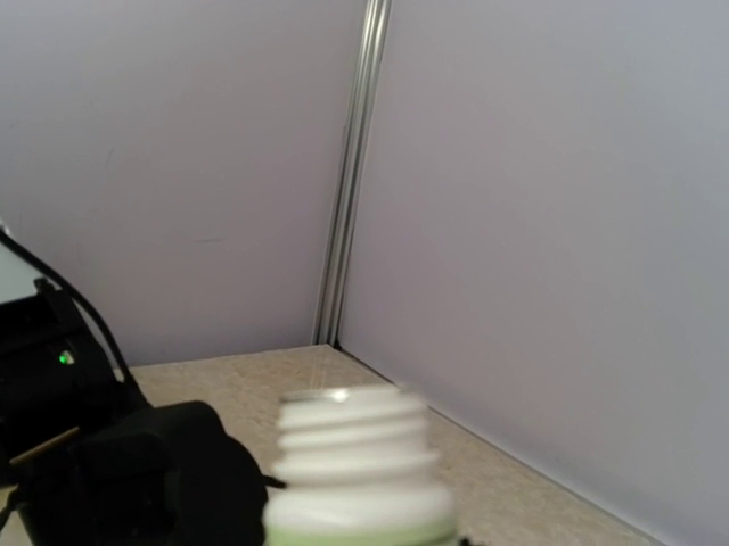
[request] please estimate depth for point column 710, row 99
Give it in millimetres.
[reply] 555mm
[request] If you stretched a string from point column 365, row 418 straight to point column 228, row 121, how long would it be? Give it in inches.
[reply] 32.7in
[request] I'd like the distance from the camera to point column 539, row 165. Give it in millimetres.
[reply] 730mm
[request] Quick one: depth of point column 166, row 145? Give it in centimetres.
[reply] 80.0cm
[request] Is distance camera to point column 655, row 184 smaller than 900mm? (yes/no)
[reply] yes
